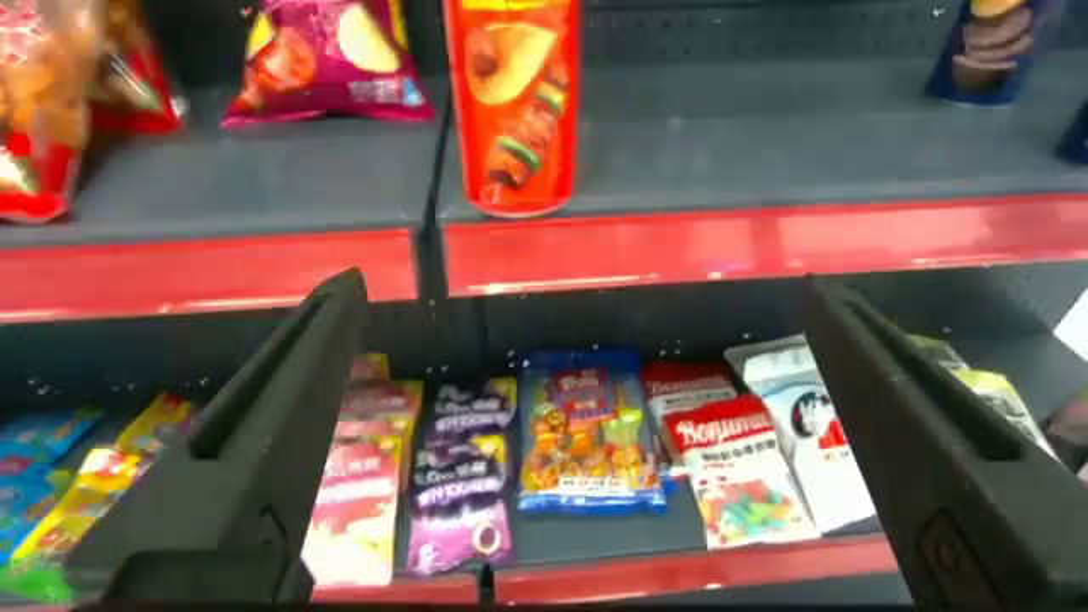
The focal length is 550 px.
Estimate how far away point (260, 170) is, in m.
0.369
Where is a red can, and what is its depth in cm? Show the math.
Position in the image: (510, 102)
Endpoints: (456, 107), (577, 107)
Size in pixels = 577 - 456 = 121 px
Physical size ≈ 6.3 cm
Depth = focal length × physical size / size in pixels = 550 × 6.3 / 121 = 28.6 cm
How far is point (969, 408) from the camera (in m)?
0.086
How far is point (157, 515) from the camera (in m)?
0.069
